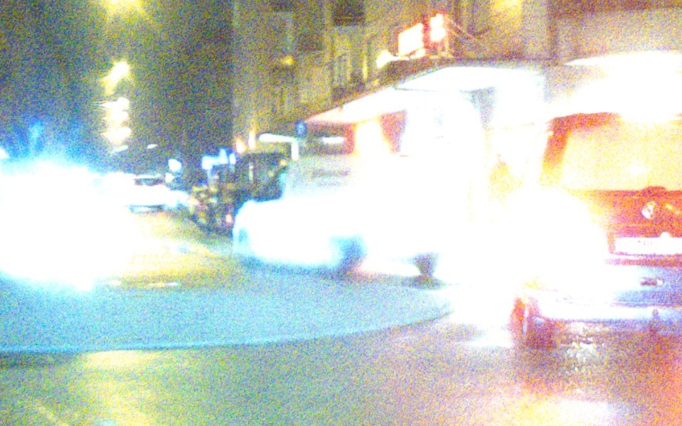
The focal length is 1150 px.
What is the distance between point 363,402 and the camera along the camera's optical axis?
7.69 metres

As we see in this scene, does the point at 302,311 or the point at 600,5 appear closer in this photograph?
the point at 302,311

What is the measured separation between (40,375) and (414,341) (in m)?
3.46

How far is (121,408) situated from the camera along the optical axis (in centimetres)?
759

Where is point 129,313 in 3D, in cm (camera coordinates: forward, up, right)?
(1169, -98, -216)

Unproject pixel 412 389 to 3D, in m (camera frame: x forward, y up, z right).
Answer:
(8.24, -1.18, 0.50)

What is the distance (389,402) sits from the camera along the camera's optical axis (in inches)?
303

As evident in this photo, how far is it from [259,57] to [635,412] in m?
65.6

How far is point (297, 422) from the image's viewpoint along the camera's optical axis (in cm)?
738

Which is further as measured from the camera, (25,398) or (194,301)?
(194,301)

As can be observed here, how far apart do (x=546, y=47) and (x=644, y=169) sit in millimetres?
14337

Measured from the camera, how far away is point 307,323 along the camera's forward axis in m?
11.1

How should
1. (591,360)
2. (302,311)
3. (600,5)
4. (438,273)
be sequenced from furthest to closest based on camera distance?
(600,5), (438,273), (302,311), (591,360)

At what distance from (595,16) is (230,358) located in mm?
14467

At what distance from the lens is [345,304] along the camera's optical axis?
1272cm

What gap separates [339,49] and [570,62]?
66.7 feet

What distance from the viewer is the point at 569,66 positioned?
75.4 ft

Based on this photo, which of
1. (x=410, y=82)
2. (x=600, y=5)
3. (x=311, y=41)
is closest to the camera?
(x=600, y=5)

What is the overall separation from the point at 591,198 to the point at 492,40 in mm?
16266

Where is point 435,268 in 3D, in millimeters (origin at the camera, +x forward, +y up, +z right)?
(17378, -790, 1406)

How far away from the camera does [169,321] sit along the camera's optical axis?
11.2 metres

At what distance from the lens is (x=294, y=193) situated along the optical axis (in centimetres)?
1913
